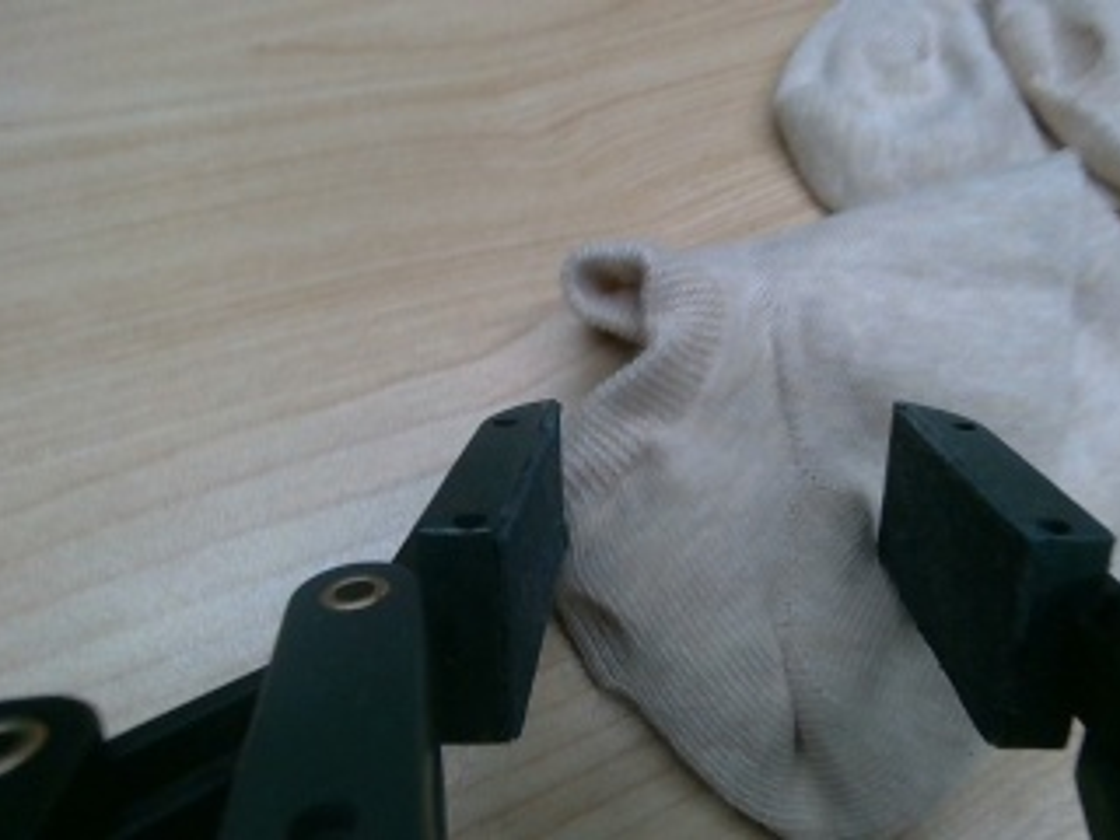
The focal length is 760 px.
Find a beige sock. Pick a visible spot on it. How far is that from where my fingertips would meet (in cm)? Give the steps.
Where the fingertips would meet: at (716, 471), depth ≈ 11.4 cm
Beige sock: at (901, 113), depth ≈ 15.3 cm
Forward = object depth − fingertip depth = 15.3 − 11.4 = 3.9 cm
Right of the fingertips ≈ 4.1 cm
Down from the fingertips ≈ -6.9 cm
Distance = √(forward² + right² + down²) = √(3.9² + 4.1² + (-6.9)²) = 8.9 cm
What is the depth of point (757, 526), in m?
0.106
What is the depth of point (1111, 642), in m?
0.065
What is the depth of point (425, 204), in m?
0.149
